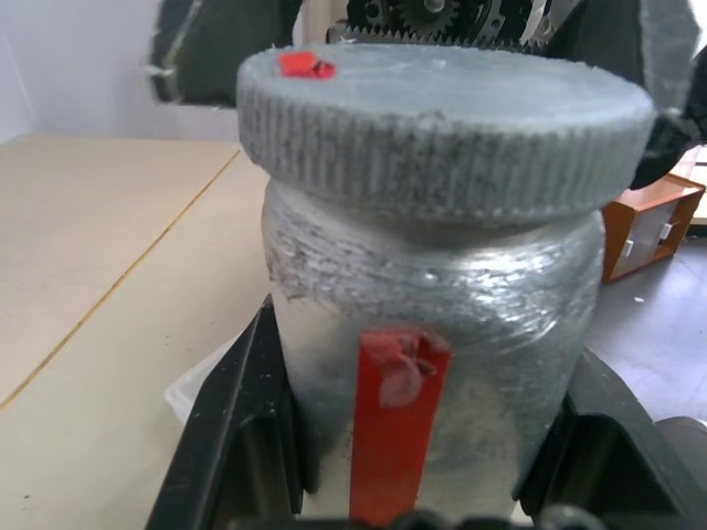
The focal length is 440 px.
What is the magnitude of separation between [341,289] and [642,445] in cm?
4.5

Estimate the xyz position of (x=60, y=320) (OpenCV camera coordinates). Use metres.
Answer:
(-0.235, 0.044, 0.343)

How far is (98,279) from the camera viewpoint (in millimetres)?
390

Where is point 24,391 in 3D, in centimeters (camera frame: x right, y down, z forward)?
(-21.8, 8.3, 28.4)

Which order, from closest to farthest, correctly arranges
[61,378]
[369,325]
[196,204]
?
[369,325], [61,378], [196,204]

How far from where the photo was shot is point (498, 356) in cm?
5.3

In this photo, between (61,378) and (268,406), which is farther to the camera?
(61,378)

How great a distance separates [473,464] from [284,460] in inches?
1.06

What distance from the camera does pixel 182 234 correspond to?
0.457 meters

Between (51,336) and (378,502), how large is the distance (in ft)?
1.163

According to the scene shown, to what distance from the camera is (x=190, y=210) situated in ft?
1.652

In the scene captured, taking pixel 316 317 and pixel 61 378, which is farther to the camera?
pixel 61 378

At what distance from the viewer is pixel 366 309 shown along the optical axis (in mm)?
53

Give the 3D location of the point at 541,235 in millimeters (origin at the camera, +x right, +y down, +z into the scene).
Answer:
(23, -4, 53)

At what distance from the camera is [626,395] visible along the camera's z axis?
2.52 inches

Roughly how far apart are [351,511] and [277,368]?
0.083 ft

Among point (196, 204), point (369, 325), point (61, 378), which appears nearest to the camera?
point (369, 325)

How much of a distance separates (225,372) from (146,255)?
0.402 metres

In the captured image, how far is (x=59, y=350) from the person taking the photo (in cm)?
31.5

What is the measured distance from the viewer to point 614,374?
68 millimetres

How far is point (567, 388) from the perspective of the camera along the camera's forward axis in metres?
0.064

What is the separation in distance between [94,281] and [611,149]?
1.411ft

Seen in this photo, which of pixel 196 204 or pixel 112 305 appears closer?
pixel 112 305
